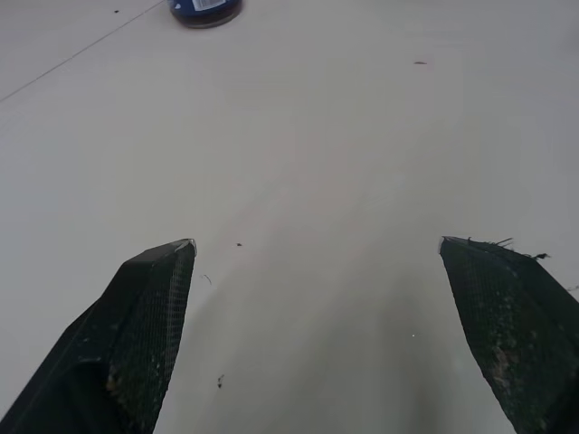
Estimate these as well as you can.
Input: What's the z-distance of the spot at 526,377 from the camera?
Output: about 6.6 centimetres
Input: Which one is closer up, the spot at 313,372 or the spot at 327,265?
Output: the spot at 313,372
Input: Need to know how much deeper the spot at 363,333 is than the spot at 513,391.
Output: about 6.3 centimetres
